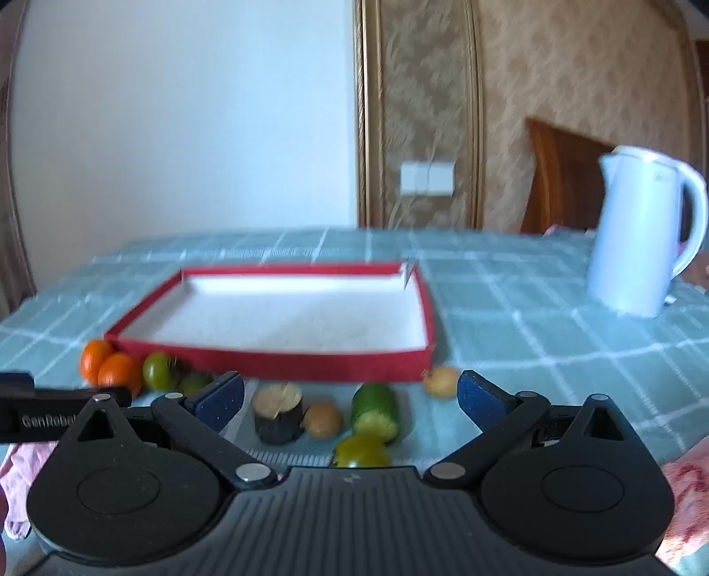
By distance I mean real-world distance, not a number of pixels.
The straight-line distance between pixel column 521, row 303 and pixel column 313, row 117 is 30 inches.
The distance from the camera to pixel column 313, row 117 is 33 inches.
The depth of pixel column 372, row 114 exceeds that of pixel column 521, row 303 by 16 inches.
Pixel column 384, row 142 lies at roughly 32 inches from the camera.
